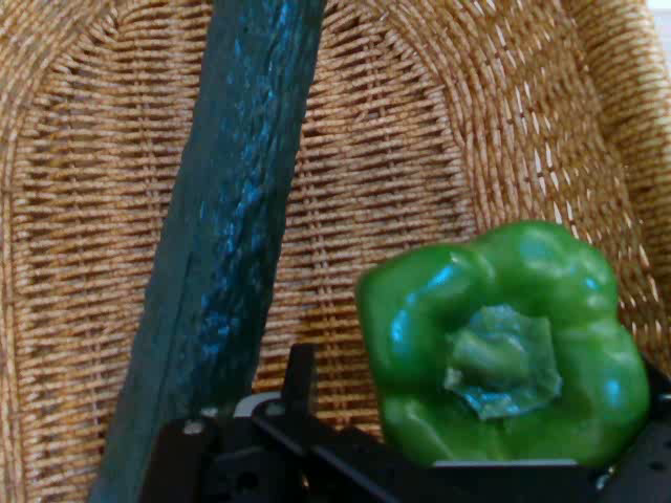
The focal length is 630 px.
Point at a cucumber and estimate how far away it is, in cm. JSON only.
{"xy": [194, 358], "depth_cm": 18.6}
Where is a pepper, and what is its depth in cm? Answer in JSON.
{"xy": [504, 358], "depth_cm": 15.5}
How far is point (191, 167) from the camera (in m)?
0.195
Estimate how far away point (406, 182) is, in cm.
24.5
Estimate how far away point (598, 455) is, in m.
0.146
